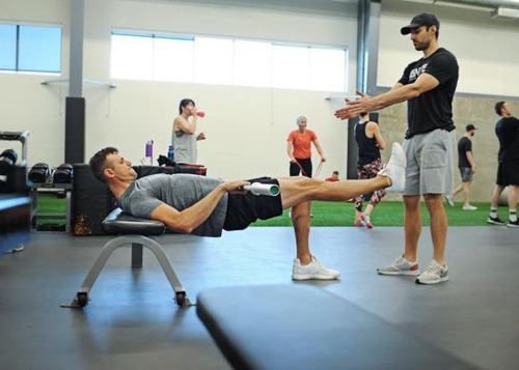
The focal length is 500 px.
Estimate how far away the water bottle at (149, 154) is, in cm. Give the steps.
Edges: (149, 139), (149, 164)
True span: about 26.3 cm
Span in the image = 164 - 139 = 25 px
Depth = focal length * true span / span in the image = 500 * 26.3 / 25 = 526.0 cm
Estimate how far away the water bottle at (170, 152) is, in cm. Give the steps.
Edges: (171, 144), (170, 159)
True span: about 16.0 cm
Span in the image = sqrt((171 - 170)^2 + (159 - 144)^2) = 15 px
Depth = focal length * true span / span in the image = 500 * 16.0 / 15 = 533.3 cm
